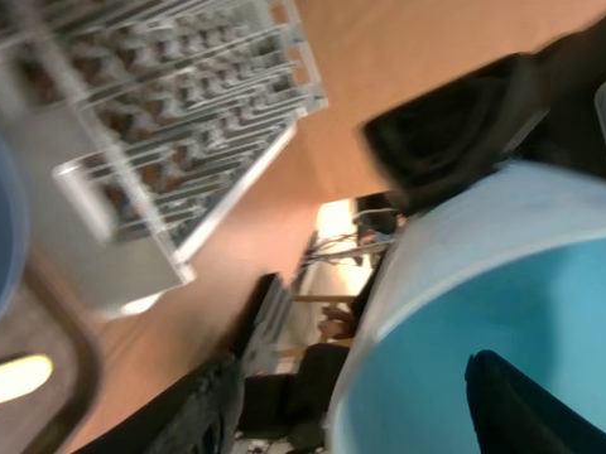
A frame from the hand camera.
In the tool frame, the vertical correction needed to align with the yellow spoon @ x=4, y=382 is 0.128 m down.
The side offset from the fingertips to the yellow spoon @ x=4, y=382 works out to 0.218 m to the left.
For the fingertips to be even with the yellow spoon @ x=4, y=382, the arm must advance 0.115 m.
